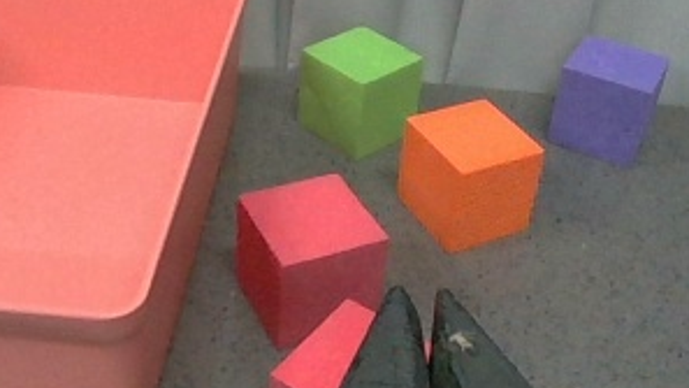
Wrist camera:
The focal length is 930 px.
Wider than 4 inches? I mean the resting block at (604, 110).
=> nope
